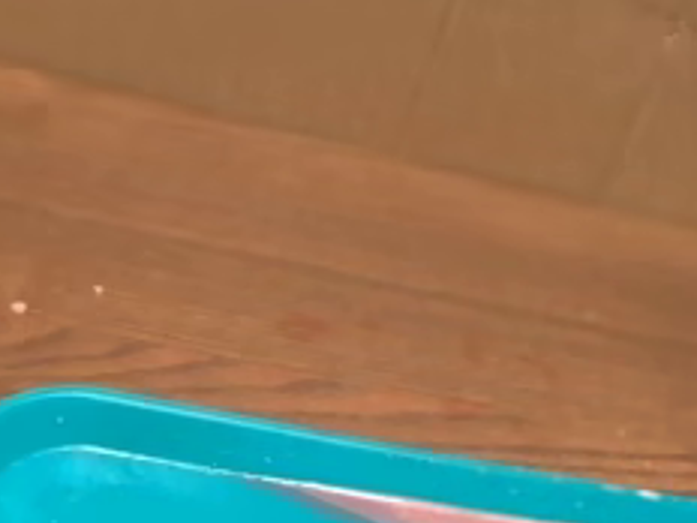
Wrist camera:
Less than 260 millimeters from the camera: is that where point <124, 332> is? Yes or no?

No.

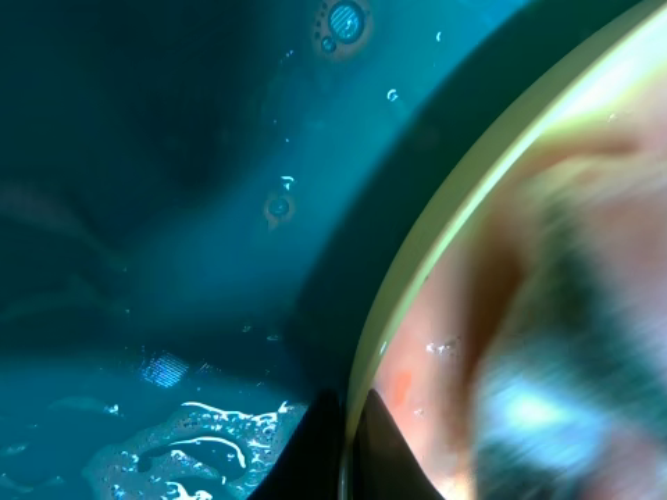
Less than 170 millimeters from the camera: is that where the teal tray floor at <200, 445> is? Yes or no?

Yes.

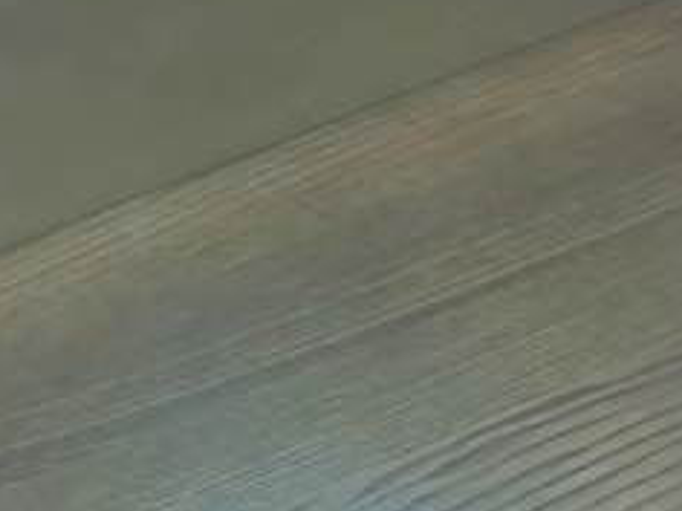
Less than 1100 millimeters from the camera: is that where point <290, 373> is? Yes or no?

Yes.

